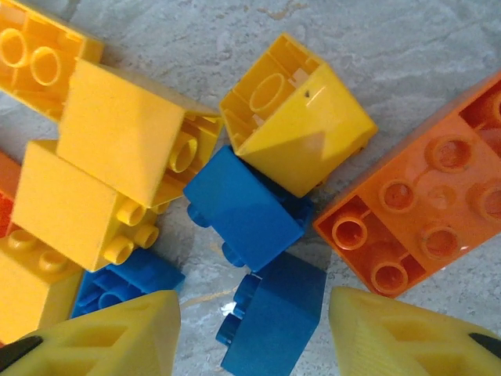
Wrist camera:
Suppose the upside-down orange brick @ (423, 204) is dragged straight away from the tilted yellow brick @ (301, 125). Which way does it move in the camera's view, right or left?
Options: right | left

right

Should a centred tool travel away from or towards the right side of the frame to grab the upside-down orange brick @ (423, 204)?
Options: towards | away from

towards

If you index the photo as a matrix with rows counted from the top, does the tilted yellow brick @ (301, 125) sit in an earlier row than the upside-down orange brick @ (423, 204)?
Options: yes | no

yes

